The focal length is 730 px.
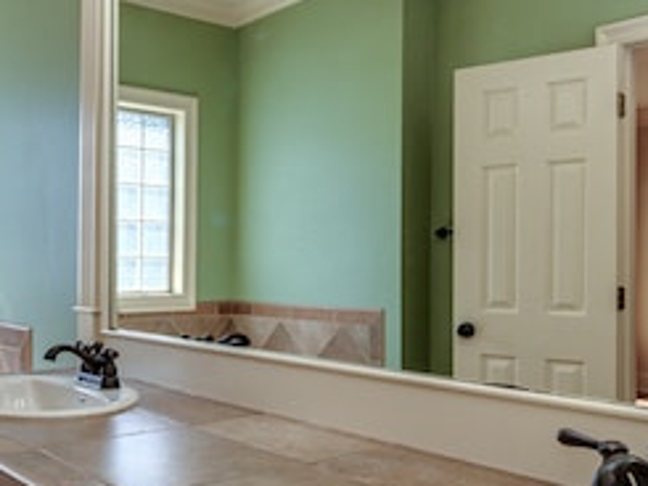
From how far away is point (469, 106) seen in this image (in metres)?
1.29

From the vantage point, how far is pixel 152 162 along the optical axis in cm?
183

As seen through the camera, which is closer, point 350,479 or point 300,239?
point 350,479

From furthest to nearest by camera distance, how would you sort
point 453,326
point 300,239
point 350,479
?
1. point 300,239
2. point 453,326
3. point 350,479

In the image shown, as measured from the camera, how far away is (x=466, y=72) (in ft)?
4.26

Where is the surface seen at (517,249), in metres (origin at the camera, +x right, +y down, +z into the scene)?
(0.28, 0.01, 1.23)

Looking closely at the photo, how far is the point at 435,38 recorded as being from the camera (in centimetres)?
133

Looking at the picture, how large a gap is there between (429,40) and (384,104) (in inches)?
5.4

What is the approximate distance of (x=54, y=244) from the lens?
2.08 meters

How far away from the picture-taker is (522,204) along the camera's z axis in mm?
1226

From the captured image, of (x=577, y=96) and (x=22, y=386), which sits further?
(x=22, y=386)

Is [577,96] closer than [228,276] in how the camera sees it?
Yes

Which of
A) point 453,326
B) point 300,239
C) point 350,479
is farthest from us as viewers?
point 300,239

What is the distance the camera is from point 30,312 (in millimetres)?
2179

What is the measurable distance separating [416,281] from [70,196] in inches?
45.1

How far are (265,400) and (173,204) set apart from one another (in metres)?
0.58

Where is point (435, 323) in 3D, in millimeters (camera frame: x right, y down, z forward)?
(171, 136, 1276)

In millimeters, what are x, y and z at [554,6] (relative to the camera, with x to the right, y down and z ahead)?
(328, -355, 1208)

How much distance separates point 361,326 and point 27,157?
1387mm

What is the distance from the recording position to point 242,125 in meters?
1.67

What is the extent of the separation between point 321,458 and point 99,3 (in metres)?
1.38

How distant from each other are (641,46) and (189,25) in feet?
3.44

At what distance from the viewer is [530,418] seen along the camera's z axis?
1.11 meters
